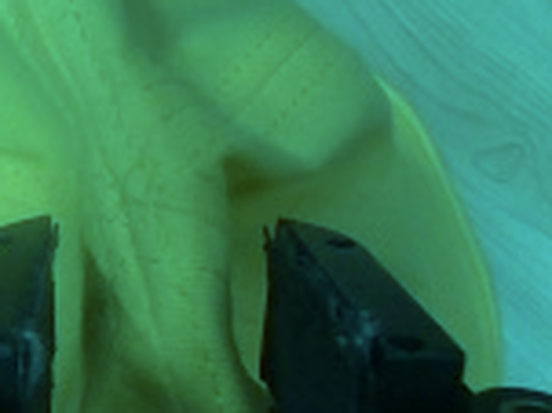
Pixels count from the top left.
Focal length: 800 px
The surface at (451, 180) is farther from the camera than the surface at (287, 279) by 15.0 centimetres.
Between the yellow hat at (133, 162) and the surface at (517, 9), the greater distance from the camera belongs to the surface at (517, 9).
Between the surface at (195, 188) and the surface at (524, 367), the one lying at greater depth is the surface at (524, 367).
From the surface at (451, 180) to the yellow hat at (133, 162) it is 16.7 centimetres.
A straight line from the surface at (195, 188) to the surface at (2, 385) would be 3.5 centimetres long.
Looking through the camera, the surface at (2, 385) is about 7.1 centimetres away.
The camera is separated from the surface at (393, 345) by 7.9 centimetres.
